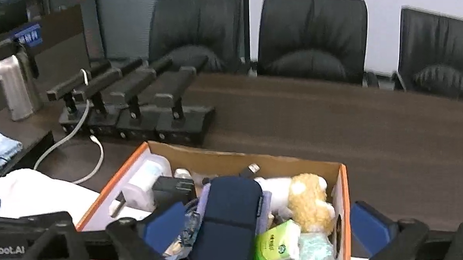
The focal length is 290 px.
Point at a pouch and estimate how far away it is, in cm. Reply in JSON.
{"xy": [228, 228], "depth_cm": 32.7}
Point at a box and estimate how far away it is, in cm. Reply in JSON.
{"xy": [342, 205], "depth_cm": 35.4}
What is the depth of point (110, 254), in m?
0.079
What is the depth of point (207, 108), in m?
0.617
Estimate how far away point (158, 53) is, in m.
1.362
